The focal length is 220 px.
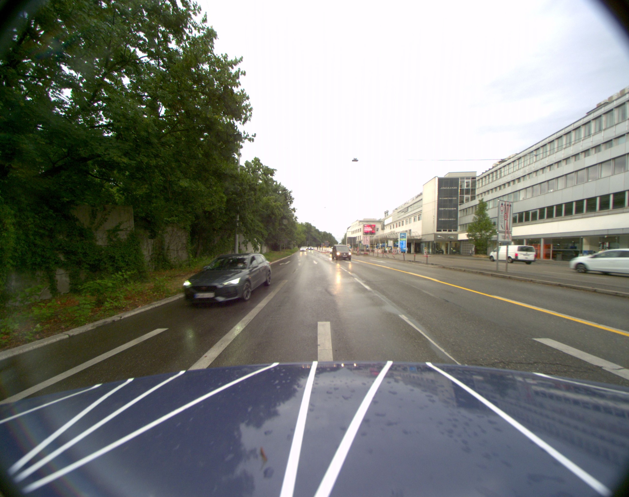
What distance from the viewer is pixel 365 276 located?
11920mm

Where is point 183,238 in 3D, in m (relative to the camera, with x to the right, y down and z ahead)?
(-8.05, -0.77, 13.44)

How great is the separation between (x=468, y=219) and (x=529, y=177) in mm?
12915

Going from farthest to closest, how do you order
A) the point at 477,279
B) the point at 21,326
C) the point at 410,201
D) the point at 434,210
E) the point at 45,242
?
the point at 410,201 > the point at 434,210 > the point at 477,279 > the point at 45,242 > the point at 21,326

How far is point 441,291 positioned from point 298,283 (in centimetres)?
587

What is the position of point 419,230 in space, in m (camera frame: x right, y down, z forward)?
(30.65, -6.06, 65.17)

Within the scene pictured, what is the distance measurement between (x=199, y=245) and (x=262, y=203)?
13267 mm

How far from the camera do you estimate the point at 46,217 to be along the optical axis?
6.73 m

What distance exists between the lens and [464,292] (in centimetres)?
760

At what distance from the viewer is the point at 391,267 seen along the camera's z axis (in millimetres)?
16699

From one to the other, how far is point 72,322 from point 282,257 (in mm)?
27647

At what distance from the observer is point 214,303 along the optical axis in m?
5.94

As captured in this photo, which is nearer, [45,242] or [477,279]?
[45,242]

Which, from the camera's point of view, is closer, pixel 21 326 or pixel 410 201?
pixel 21 326

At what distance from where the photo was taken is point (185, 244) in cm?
1351

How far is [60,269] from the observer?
23.6ft

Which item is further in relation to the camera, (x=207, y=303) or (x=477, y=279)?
(x=477, y=279)

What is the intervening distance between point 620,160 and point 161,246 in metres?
42.2

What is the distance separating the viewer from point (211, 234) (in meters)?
15.6

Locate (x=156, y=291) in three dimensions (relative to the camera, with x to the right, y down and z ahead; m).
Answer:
(-5.57, 1.40, 7.73)

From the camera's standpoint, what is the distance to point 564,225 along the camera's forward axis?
27.0 metres

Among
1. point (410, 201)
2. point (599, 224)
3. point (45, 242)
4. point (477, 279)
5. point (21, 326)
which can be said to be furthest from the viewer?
point (410, 201)

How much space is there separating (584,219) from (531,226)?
24.1 feet
